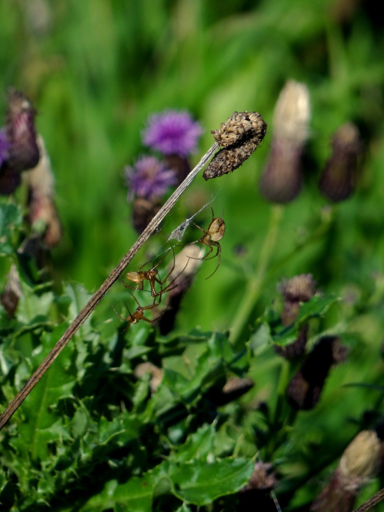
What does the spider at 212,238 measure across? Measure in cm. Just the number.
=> 0.7
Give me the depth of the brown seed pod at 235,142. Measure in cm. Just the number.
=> 17.9
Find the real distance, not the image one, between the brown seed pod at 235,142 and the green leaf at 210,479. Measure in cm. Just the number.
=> 7.2
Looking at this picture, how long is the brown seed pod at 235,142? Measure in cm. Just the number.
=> 1.5
